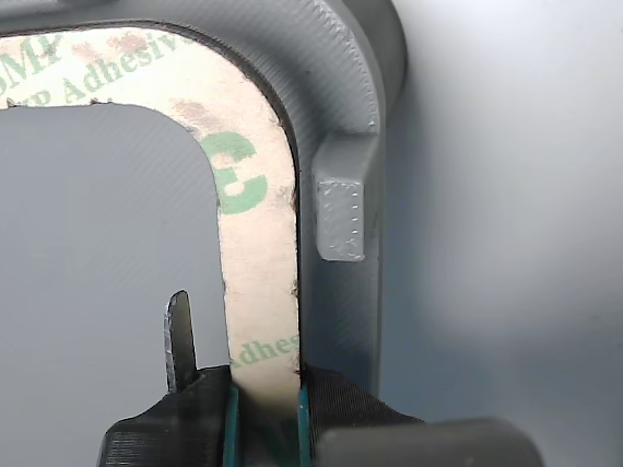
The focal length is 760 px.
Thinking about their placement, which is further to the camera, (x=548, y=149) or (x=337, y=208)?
(x=548, y=149)

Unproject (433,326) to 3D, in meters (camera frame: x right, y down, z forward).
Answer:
(0.032, 0.024, 0.194)

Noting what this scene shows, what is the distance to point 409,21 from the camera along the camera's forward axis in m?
0.162

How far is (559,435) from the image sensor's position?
0.659ft

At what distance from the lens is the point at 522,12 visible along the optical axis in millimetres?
155

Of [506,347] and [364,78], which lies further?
[506,347]

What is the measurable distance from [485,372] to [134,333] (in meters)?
0.094

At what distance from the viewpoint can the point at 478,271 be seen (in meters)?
0.185

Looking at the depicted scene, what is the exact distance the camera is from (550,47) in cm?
15.7

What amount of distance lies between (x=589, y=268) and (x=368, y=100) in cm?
8.8

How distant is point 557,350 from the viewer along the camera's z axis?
0.190 metres

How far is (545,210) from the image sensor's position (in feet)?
0.571

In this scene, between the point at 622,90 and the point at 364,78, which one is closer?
the point at 364,78

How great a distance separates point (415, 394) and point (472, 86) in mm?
87

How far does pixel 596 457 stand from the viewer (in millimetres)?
202

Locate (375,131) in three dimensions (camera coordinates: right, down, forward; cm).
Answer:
(1.1, -1.7, 12.4)

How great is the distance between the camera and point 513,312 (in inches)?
7.38

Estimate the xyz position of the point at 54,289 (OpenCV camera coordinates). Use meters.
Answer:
(-0.058, 0.012, 0.161)

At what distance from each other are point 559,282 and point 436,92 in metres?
0.058

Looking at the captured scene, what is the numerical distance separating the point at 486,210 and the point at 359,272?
0.178 feet

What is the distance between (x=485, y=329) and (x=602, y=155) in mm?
56
